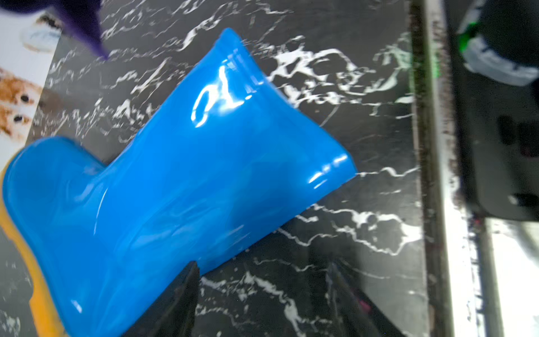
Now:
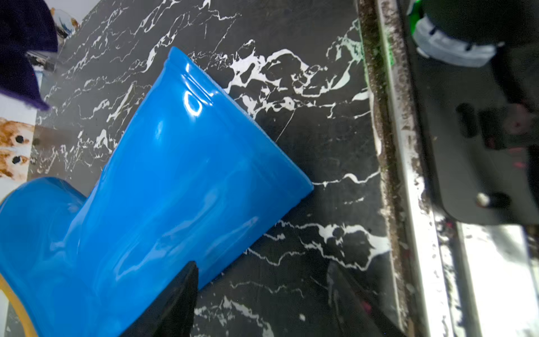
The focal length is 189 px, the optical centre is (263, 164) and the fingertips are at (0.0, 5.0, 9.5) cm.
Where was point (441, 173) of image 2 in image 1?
[479, 172]
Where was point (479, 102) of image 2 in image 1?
[519, 115]
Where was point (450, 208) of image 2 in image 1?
[485, 203]
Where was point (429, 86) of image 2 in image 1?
[473, 97]
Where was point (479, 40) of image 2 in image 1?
[528, 61]
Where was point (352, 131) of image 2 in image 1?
[393, 129]
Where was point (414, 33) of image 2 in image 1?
[465, 50]
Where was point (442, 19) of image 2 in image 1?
[497, 40]
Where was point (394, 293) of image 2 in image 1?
[421, 279]
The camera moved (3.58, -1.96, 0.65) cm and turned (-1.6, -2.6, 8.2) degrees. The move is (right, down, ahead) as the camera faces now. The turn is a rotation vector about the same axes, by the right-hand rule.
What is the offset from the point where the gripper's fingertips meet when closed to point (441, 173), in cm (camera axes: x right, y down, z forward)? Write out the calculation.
Match in image 1: (479, 172)
Lens distortion: small
Without the rotation = (479, 172) rotated by (1.6, 2.6, -8.2) degrees = (499, 134)
Shift in x = 499 − 441 = 58 px
Pixels from centre = 499 − 263 = 236 px
Depth = (focal length × move right − pixels from centre × move ahead) / shift = (189 × 3.58 − 236 × 0.65) / 58 = (676.62 − 153.4) / 58 = 523.22 / 58 = 9.0 cm
Right of the camera = (x − centre x) × depth / focal length = (441 − 263) × 9.0 / 189 = 8.5 cm
Down from the camera = (y − centre y) × depth / focal length = (173 − 164) × 9.0 / 189 = 0.4 cm
From the fingertips = (right, down, depth) − fingertips = (8.5, 0.4, 9.0) − (0.0, 5.0, 9.5) = (8.5, -4.6, -0.5) cm
Would closing now pinch that exact spot? no
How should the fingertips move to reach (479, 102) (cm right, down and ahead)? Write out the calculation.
Match in image 1: (519, 115)
Lens distortion: small
Without the rotation = (519, 115) rotated by (1.6, 2.6, -8.2) degrees = (537, 66)
Shift in x = 537 − 479 = 58 px
Pixels from centre = 537 − 263 = 274 px
Depth = (focal length × move right − pixels from centre × move ahead) / shift = (189 × 3.58 − 274 × 0.65) / 58 = (676.62 − 178.1) / 58 = 498.52 / 58 = 8.6 cm
Right of the camera = (x − centre x) × depth / focal length = (479 − 263) × 8.6 / 189 = 9.8 cm
Down from the camera = (y − centre y) × depth / focal length = (102 − 164) × 8.6 / 189 = -2.8 cm
From the fingertips = (right, down, depth) − fingertips = (9.8, -2.8, 8.6) − (0.0, 5.0, 9.5) = (9.8, -7.8, -0.9) cm
Would closing now pinch that exact spot? no
